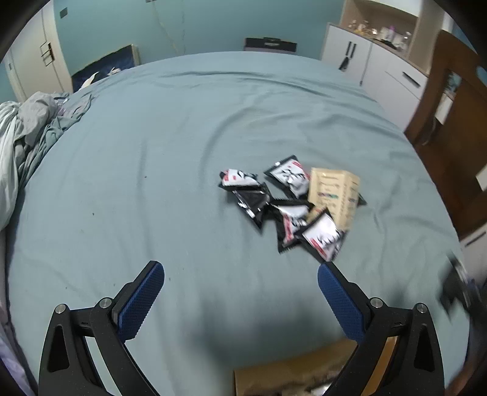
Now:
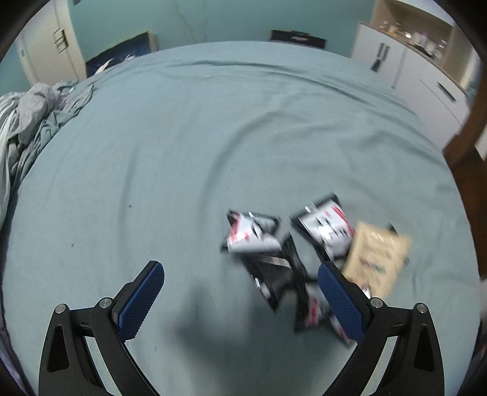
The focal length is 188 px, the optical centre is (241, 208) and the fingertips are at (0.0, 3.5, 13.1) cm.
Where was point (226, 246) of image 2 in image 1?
[221, 184]
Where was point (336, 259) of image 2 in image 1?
[300, 196]
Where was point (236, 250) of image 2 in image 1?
[228, 185]
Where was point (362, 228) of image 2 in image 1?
[315, 172]
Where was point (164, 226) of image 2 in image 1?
[174, 187]
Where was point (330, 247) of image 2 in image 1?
[293, 186]
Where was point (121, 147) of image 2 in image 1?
[130, 140]
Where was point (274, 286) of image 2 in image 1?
[256, 208]
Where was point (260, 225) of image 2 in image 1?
[243, 172]
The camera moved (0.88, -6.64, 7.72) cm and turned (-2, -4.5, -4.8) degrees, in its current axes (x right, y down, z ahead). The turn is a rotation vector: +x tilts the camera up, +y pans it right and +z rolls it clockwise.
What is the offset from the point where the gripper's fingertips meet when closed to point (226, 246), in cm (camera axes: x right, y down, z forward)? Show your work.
Match in image 1: (221, 184)
Lens distortion: small
Corrected for the turn = (221, 184) rotated by (2, 4.5, 4.8) degrees = (238, 176)
Shift in y = 176 - 246 = -70 px
Pixels from centre = 176 - 208 = -32 px
Depth = (focal length * move down - pixels from centre * move ahead) / shift = (188 * (-6.64) - (-32) * 7.72) / (-70) = (-1248.32 - (-247.04)) / (-70) = -1001.28 / (-70) = 14.3 cm
Right of the camera = (x - centre x) * depth / focal length = (226 - 241) * 14.3 / 188 = -1.1 cm
Down from the camera = (y - centre y) * depth / focal length = (246 - 208) * 14.3 / 188 = 2.9 cm
From the fingertips = (right, down, depth) - fingertips = (-1.1, 2.9, 14.3) - (0.0, 3.5, 13.1) = (-1.1, -0.6, 1.2) cm
If I closed now, would that point be between the fingertips? maybe
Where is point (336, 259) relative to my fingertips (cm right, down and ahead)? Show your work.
Match in image 1: (300, 196)
Lens distortion: too large to triangulate
Depth by eye ~ 16.0 cm
Right of the camera ~ 9.1 cm
Down from the camera ~ 4.9 cm
From the fingertips = (right, down, depth) - fingertips = (9.1, 4.9, 16.0) - (0.0, 3.5, 13.1) = (9.1, 1.4, 2.9) cm
If I closed now, would that point be between the fingertips? no
